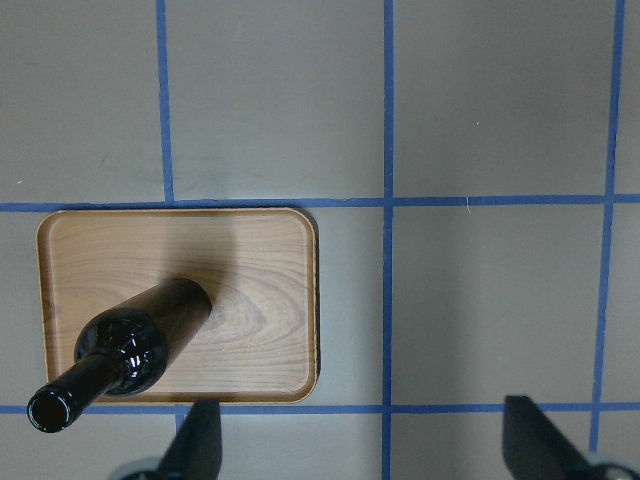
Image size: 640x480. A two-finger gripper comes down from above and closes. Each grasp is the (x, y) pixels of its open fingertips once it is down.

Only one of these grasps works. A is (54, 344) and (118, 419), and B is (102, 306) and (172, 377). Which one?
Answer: A

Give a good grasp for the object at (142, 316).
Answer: [[52, 368], [104, 405]]

